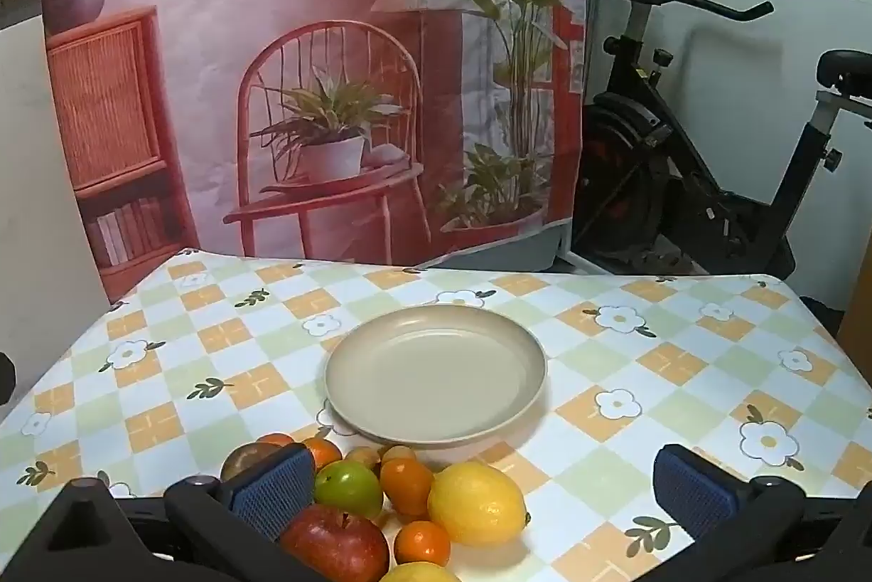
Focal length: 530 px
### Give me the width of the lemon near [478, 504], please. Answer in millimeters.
61

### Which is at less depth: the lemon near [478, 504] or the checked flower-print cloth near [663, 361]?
lemon

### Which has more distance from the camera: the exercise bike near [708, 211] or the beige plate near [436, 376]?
exercise bike

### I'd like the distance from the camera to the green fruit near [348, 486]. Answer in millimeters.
328

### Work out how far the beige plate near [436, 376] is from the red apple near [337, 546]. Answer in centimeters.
22.6

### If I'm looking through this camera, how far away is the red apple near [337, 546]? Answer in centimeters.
27.3

